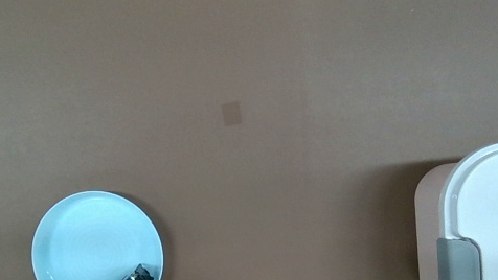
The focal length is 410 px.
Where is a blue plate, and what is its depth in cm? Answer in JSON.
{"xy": [94, 236], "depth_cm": 56.9}
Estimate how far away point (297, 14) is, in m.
0.525
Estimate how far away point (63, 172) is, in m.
0.567
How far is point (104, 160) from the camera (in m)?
0.561
